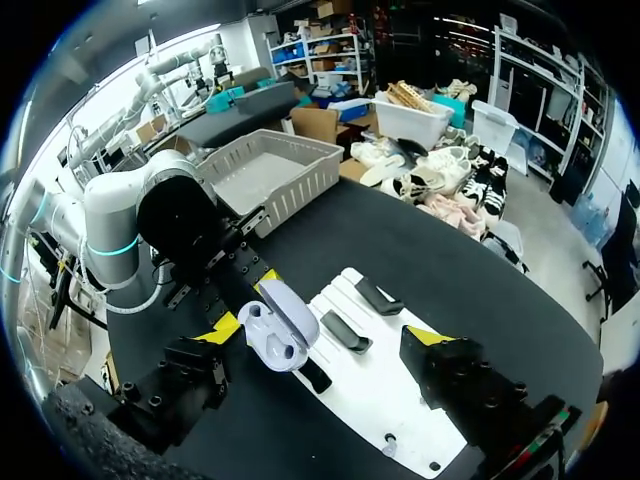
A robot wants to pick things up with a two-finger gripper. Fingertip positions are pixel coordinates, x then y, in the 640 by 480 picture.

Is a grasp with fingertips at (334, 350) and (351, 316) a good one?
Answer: Yes

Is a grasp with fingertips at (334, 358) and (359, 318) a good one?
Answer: Yes

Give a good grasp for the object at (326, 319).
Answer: [[333, 348], [357, 324]]

